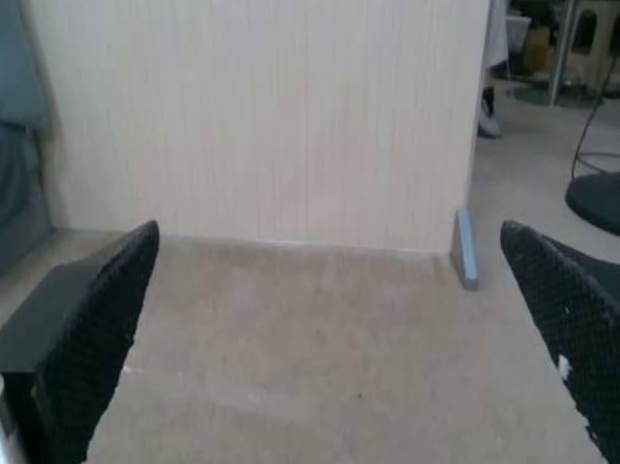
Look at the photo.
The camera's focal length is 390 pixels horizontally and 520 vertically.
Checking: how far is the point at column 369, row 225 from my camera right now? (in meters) The camera is 1.094 m from the point at column 369, row 225.
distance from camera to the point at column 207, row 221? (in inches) 45.5 in or so.
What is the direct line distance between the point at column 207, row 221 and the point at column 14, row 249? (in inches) I get 21.3 in.
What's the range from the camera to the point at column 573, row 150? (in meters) The camera is 1.860 m from the point at column 573, row 150.
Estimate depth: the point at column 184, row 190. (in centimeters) Depth: 112.6 cm.
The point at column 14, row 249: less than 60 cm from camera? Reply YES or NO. NO
